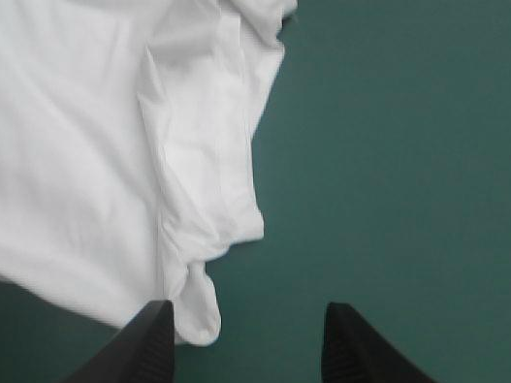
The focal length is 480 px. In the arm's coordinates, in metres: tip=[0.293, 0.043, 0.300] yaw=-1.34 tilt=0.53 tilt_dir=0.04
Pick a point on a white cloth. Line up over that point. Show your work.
White cloth: pixel (97, 120)
Where the gripper would land: (210, 303)
Gap right in the image: about -0.083 m
Gap up in the image: about 0.124 m
Image right, in the arm's axes = (cos(yaw), sin(yaw)) = (cos(-1.34), sin(-1.34)) = (0.229, -0.973)
Image up, in the arm's axes = (-sin(yaw), cos(yaw)) = (0.973, 0.229)
Move = gap right * image right + gap up * image up = -0.083 * (0.229, -0.973) + 0.124 * (0.973, 0.229) = (0.102, 0.109) m
Goal = tip + move = (0.293, 0.043) + (0.102, 0.109) = (0.395, 0.152) m
Distance to move = sqrt(0.102^2 + 0.109^2) = 0.149 m
Lined up to begin with (within 0.02 m)? 0.149 >= 0.02, so no
